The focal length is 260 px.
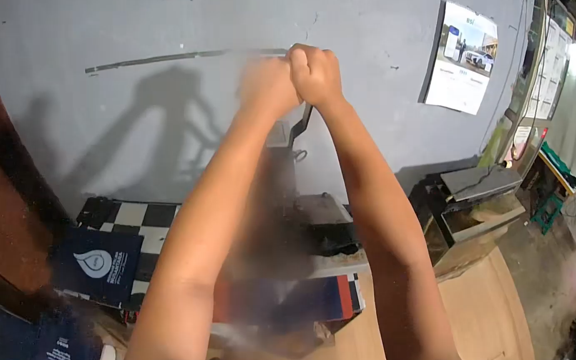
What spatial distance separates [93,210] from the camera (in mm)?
953

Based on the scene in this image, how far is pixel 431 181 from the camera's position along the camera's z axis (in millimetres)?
1044

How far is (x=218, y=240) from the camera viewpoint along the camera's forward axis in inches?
12.32

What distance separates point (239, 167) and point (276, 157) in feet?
1.446

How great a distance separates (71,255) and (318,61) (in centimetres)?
109.8

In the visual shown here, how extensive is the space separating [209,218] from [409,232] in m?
0.260

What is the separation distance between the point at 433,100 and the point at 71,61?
1466 mm

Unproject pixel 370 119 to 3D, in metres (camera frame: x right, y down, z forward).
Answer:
(0.345, -0.239, 0.999)

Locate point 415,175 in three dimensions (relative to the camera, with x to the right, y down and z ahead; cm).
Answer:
(72.6, -0.8, 132.7)

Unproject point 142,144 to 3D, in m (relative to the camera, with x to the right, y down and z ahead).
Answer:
(-0.576, -0.130, 0.892)

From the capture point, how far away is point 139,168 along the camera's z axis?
3.163 ft

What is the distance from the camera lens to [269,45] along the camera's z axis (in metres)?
0.713

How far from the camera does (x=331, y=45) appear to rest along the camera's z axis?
2.425 feet

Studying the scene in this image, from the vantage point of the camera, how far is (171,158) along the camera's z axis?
93.5cm

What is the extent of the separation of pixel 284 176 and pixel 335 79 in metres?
0.446

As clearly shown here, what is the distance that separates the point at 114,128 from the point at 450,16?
138.0cm

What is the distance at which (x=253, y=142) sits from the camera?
1.140 ft

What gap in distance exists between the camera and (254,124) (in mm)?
344
